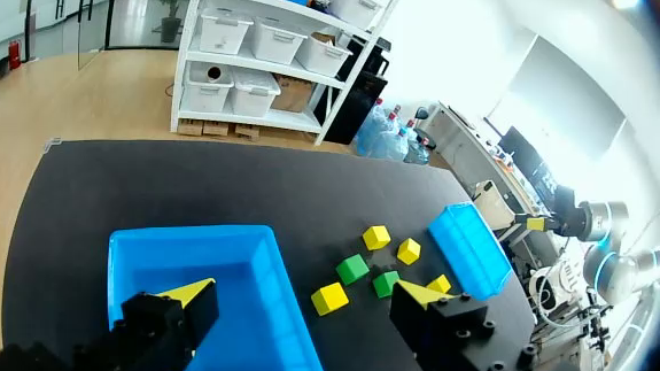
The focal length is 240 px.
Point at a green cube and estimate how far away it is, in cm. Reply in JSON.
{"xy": [352, 268], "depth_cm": 31.3}
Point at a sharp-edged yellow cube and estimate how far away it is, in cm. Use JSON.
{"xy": [409, 253], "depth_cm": 38.5}
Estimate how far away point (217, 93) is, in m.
1.319
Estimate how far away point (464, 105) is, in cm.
265.9
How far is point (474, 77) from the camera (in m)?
2.312
